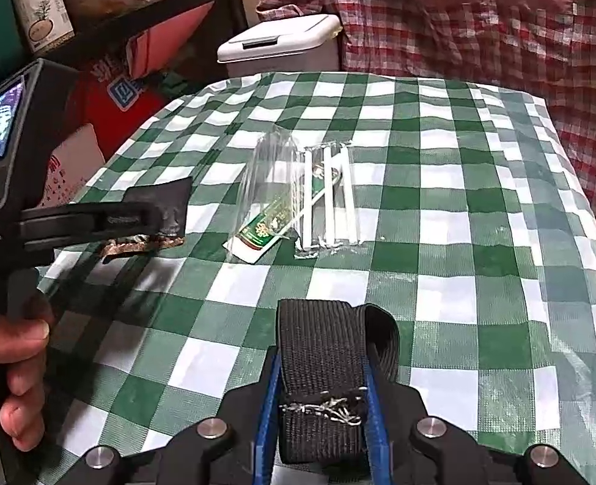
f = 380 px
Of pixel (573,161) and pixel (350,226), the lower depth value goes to pixel (350,226).
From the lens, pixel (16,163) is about 12.9 cm away.
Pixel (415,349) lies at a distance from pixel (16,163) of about 20.5 cm.
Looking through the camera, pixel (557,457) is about 5.4 cm away.
